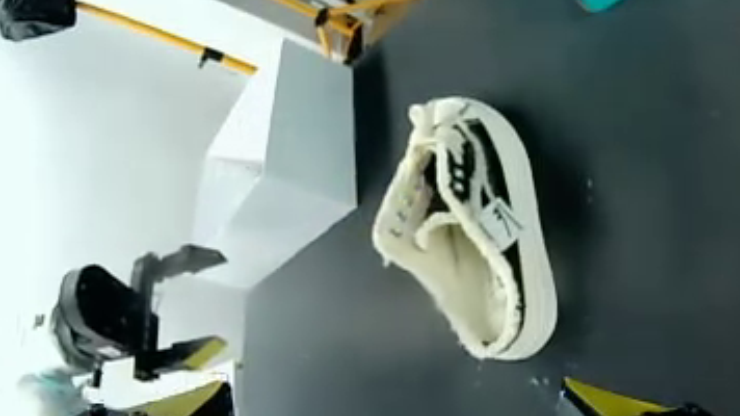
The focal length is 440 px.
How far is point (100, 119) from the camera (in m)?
1.473
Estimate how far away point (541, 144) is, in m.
0.374
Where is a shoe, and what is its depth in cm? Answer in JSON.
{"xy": [466, 190], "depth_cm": 32.6}
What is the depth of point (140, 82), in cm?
162.8
